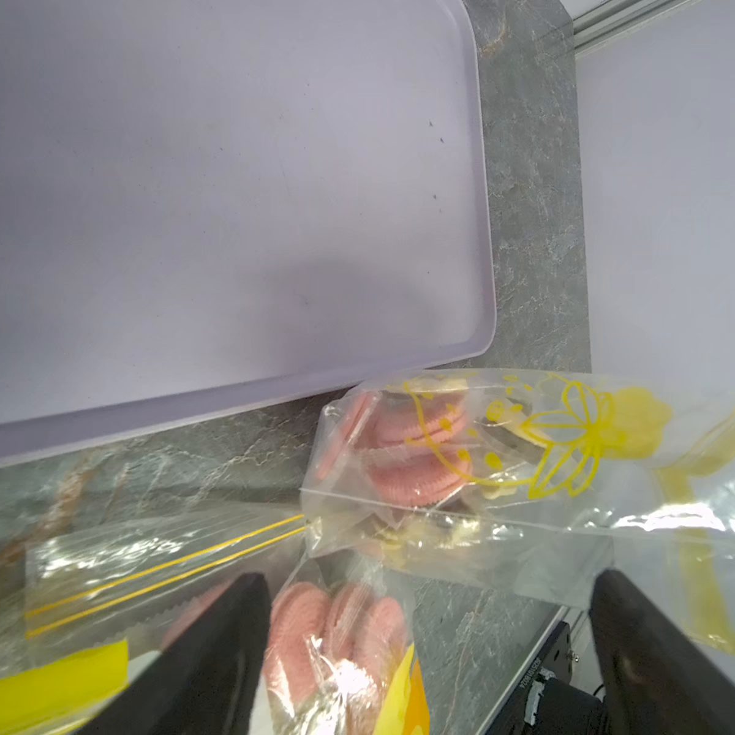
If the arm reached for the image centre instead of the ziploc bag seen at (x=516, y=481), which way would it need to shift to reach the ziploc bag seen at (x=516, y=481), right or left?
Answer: right
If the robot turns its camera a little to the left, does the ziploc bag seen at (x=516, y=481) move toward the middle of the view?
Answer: no
